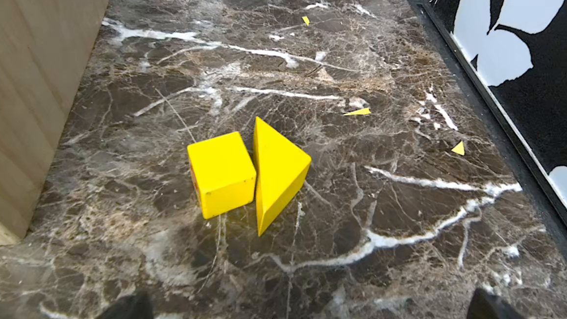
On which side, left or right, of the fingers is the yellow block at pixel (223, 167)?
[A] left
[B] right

A

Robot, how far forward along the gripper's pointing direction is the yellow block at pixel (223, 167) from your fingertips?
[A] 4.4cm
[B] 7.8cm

B

